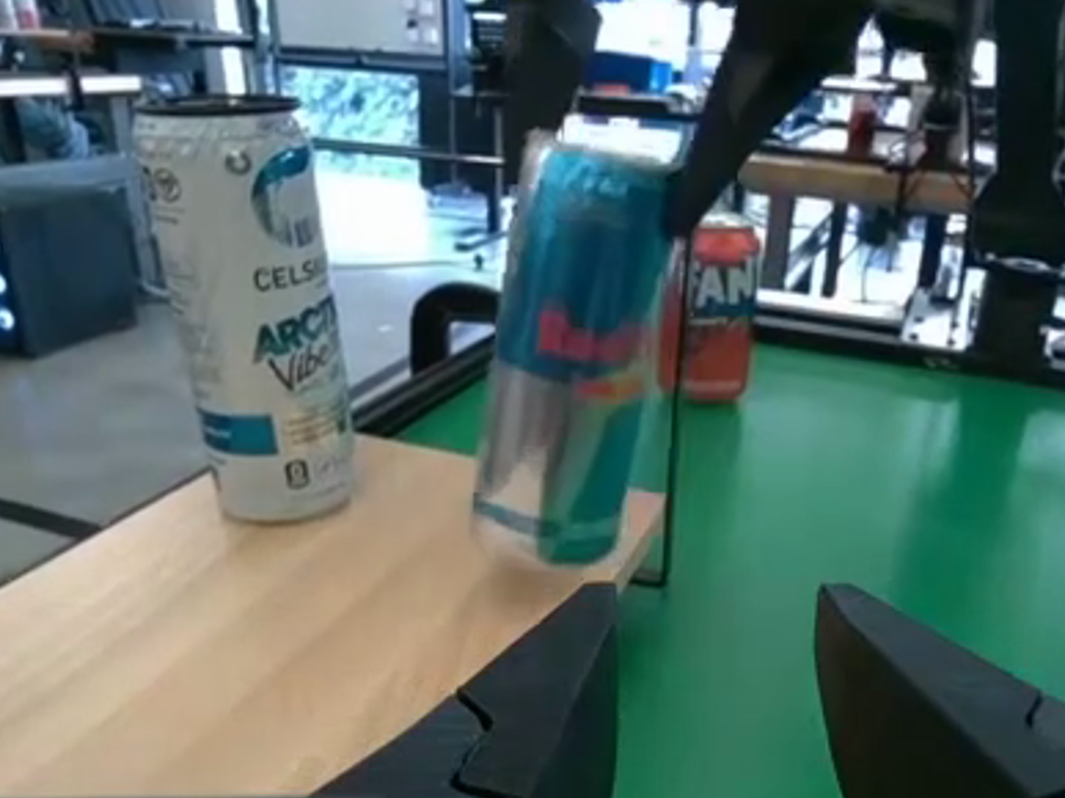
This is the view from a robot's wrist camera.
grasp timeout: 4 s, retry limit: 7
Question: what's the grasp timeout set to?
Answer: The grasp timeout is set to 4 s.

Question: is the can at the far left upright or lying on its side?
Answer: Upright.

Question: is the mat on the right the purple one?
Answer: No, the mat is green.

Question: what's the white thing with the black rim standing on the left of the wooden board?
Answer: It's a Celsius drink can.

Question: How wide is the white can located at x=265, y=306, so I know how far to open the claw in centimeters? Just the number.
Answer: 5.6

